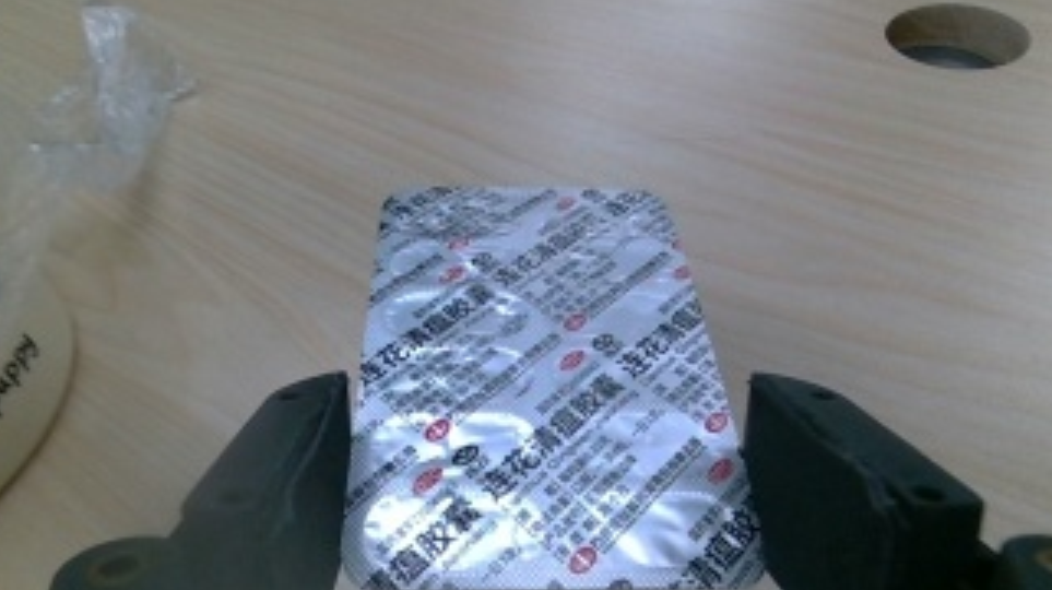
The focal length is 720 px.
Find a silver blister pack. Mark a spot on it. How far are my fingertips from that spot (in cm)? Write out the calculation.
Where the fingertips would meet: pixel (543, 421), depth: about 11.2 cm
Silver blister pack: pixel (548, 470), depth: about 8.7 cm
Ahead = object depth - fingertip depth = 8.7 - 11.2 = -2.5 cm
Right of the fingertips: about -0.1 cm
Down from the fingertips: about 0.5 cm
Total distance = sqrt(ahead^2 + right^2 + down^2) = sqrt((-2.5)^2 + (-0.1)^2 + 0.5^2) = 2.6 cm
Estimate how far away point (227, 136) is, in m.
0.295
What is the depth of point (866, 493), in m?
0.069
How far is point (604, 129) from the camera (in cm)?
26.6
